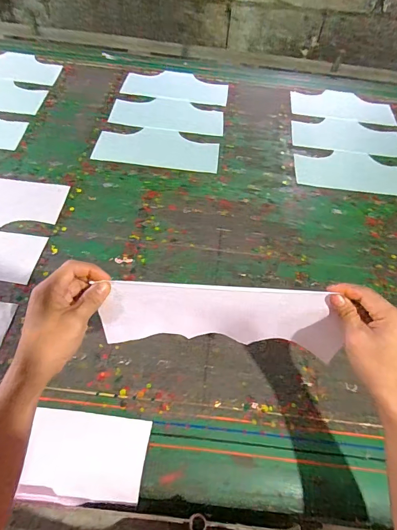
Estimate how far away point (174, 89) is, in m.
1.06
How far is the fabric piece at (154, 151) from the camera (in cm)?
90.1
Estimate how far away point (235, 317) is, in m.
0.42
